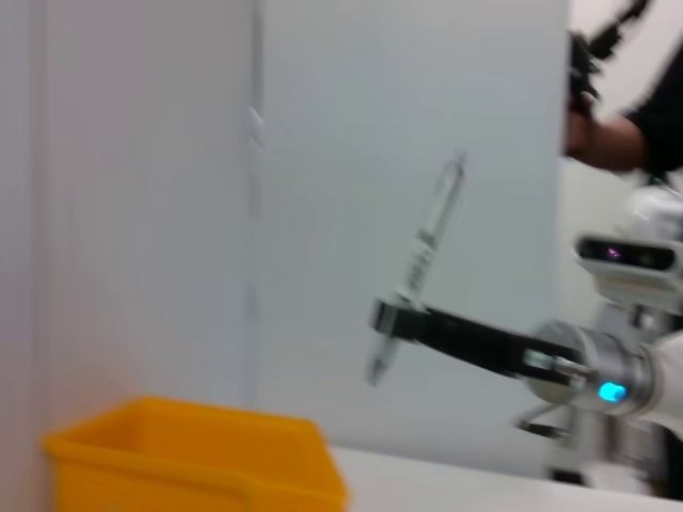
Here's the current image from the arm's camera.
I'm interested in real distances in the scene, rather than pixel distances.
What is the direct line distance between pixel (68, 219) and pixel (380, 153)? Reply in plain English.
About 0.430 metres, straight-line.
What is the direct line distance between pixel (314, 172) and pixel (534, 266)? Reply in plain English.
About 0.313 metres, straight-line.
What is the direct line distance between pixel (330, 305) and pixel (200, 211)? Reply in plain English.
About 0.222 metres, straight-line.
